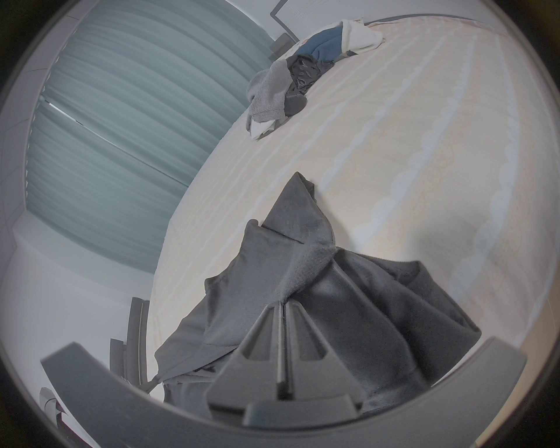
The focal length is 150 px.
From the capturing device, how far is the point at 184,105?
98.1cm

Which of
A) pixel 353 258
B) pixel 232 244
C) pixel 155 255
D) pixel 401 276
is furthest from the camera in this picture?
pixel 155 255

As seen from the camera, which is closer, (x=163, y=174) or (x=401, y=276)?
(x=401, y=276)

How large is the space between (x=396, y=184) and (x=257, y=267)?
156 millimetres

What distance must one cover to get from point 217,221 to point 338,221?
27.7cm

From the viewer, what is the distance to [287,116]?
30.6 centimetres

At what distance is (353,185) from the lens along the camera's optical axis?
0.443ft

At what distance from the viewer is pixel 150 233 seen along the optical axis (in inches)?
60.41

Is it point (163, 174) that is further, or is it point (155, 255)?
point (155, 255)

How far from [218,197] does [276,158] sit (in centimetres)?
21.9

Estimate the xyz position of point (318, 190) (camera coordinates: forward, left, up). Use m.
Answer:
(0.163, -0.043, 0.037)

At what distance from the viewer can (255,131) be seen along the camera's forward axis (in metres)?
0.35

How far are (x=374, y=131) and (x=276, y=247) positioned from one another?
17.0 cm

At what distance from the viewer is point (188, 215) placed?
0.62 metres

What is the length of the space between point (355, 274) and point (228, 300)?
0.514ft

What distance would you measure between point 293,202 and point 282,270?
6.9 cm

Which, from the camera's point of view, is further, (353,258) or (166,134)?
(166,134)

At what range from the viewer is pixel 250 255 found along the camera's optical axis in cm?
17.6

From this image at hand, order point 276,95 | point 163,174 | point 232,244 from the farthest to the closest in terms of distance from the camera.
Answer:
1. point 163,174
2. point 276,95
3. point 232,244

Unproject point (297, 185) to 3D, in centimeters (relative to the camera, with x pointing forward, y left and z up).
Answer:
(16.4, -1.9, 4.3)

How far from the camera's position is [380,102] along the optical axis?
0.14 m

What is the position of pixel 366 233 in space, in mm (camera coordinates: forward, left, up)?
(110, -69, -7)

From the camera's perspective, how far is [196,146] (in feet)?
4.08
